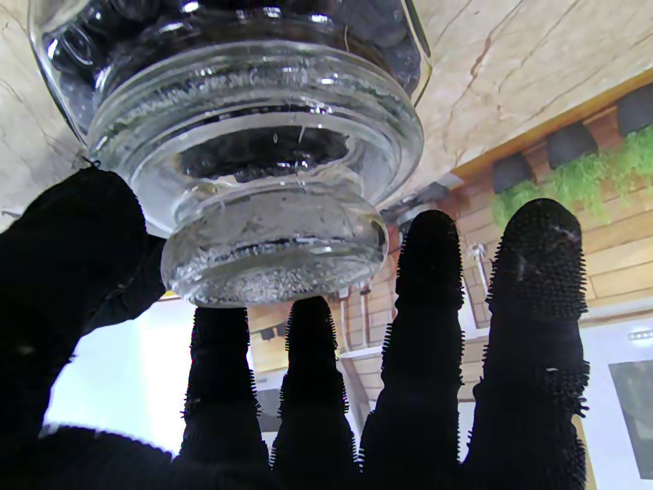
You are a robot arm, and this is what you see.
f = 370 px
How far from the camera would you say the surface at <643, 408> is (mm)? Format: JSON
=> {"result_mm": 395}
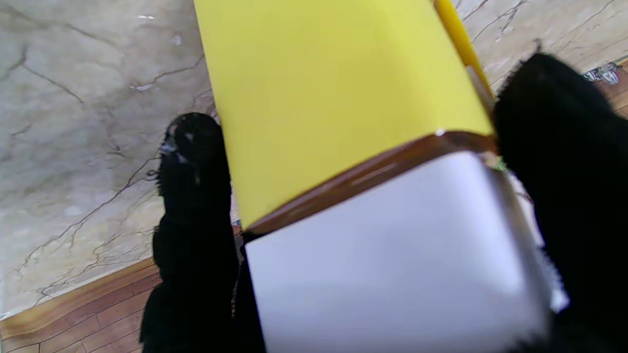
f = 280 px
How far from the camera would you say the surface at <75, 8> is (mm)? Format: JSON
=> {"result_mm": 105}
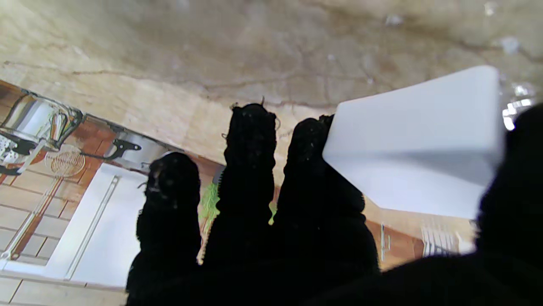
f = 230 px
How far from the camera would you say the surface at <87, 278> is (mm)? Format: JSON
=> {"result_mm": 345}
